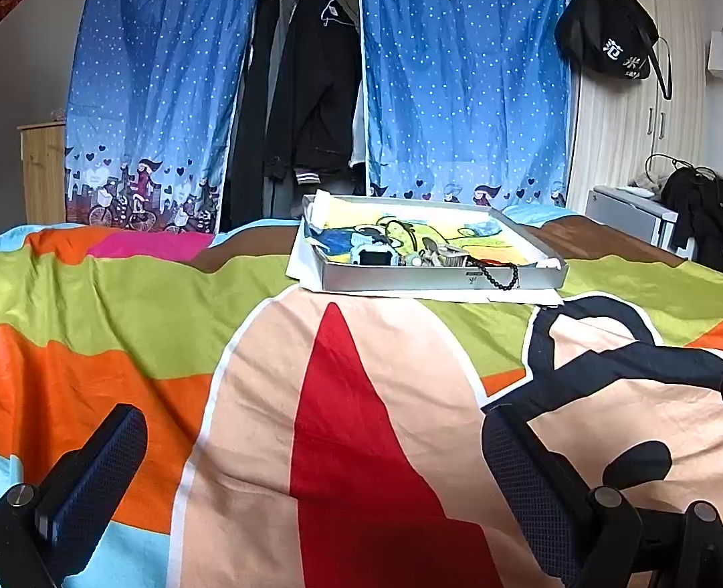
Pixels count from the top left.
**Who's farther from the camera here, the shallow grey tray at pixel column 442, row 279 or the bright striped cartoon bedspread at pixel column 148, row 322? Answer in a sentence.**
That's the shallow grey tray.

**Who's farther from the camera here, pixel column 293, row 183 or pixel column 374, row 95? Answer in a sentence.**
That's pixel column 293, row 183.

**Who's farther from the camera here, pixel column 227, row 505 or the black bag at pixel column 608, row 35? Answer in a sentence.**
That's the black bag at pixel column 608, row 35.

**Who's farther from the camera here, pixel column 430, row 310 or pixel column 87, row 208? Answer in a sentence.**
That's pixel column 87, row 208.

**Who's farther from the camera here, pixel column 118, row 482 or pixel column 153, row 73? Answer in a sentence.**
That's pixel column 153, row 73.

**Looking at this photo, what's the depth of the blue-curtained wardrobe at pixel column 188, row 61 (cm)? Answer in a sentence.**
The depth is 98.5 cm.

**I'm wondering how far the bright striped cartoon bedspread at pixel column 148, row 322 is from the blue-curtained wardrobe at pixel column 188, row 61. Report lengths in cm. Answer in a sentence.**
The distance is about 95.2 cm.

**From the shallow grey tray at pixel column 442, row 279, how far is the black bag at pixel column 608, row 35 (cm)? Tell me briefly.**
About 106.1 cm apart.

